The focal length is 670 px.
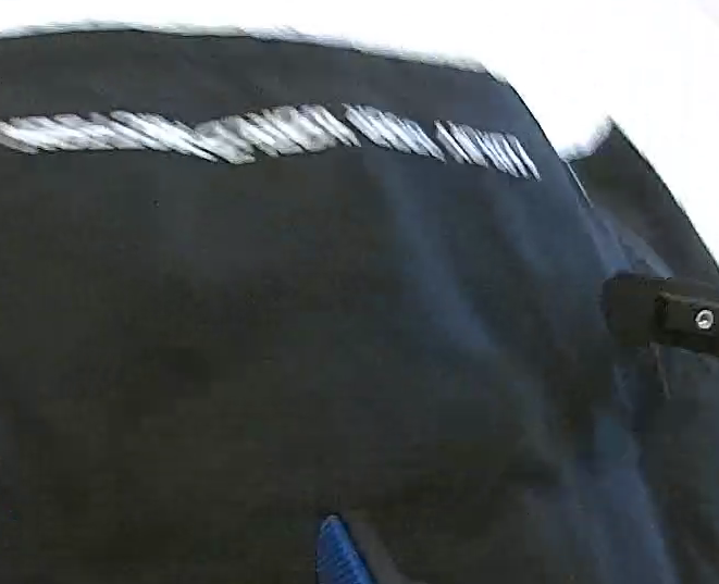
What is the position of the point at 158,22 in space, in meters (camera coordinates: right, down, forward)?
(-0.105, -0.155, 0.348)

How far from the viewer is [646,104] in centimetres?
61.2

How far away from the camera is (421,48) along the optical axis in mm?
452

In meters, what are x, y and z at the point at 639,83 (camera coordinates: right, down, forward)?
(0.305, -0.214, 0.639)

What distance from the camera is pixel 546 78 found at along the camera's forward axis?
52.2 centimetres

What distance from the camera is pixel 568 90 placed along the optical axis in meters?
0.531

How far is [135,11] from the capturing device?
345 mm

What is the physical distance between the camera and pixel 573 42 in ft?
2.001

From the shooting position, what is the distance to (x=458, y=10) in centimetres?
52.5

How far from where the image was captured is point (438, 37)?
476mm

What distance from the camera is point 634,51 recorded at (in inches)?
27.54
